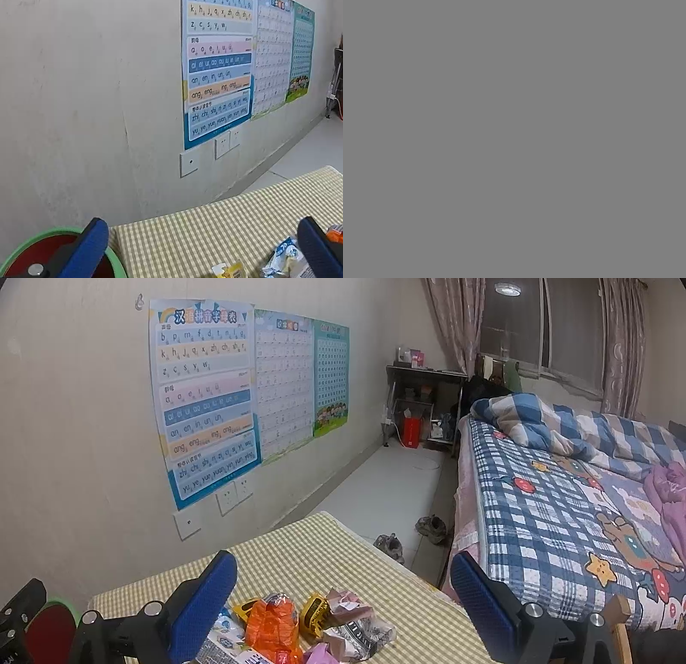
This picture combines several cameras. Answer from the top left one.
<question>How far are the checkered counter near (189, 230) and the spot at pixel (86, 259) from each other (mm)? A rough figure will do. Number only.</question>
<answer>324</answer>
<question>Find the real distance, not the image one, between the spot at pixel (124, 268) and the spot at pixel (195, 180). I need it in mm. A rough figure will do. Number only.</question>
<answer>551</answer>
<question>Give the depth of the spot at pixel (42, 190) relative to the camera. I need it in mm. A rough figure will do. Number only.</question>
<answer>471</answer>
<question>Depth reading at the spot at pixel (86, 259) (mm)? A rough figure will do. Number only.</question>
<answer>88</answer>
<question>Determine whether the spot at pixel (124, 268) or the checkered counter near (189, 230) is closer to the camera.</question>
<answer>spot at pixel (124, 268)</answer>
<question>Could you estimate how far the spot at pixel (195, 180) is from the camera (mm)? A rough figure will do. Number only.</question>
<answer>846</answer>
